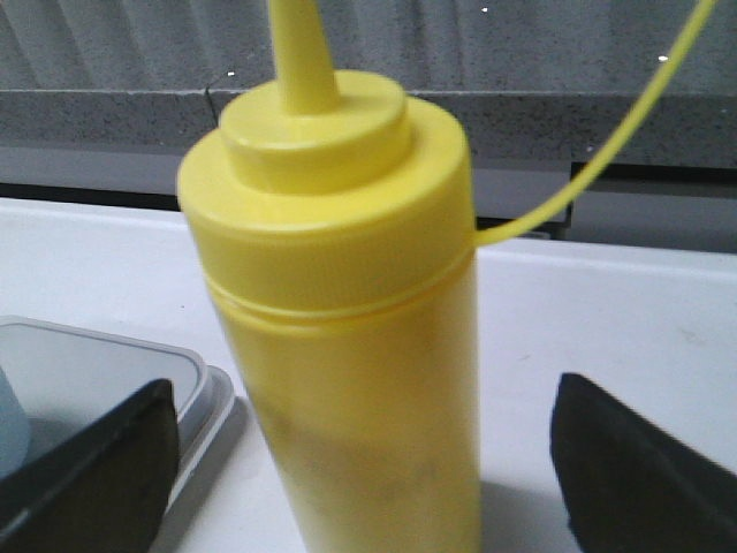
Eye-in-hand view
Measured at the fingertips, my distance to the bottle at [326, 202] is 5 centimetres.
